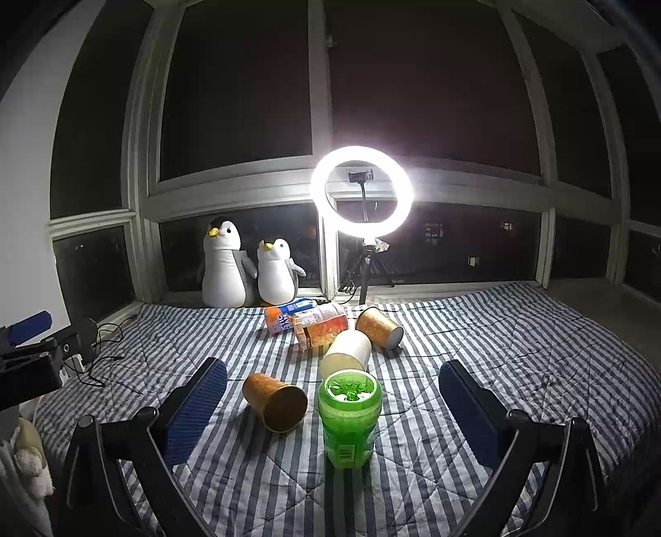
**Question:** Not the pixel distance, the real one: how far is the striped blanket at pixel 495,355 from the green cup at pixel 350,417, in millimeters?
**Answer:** 396 mm.

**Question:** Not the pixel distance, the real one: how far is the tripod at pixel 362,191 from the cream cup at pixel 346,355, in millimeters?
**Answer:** 469 mm.

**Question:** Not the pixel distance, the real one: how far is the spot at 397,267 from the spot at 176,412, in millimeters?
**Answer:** 880 mm.

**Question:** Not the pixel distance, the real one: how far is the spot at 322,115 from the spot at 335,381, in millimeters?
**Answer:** 777 mm.

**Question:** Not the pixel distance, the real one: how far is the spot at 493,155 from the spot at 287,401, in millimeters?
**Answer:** 1006 mm.

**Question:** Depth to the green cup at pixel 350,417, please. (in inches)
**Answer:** 8.7 in.

